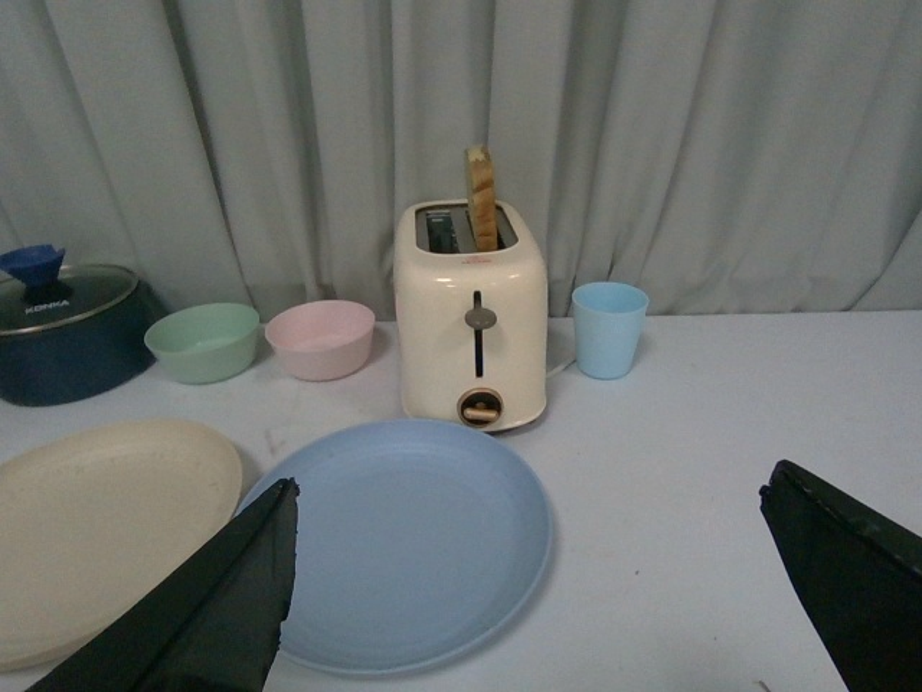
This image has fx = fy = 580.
Compared with the fingertips, the light blue plate at pixel (409, 541) sits off to the side by 0.047 m left.
Depth-wise, along the approach, the light blue plate at pixel (409, 541) lies in front of the fingers by 0.223 m.
In my own camera frame, to point at the light blue plate at pixel (409, 541) I have to go down.
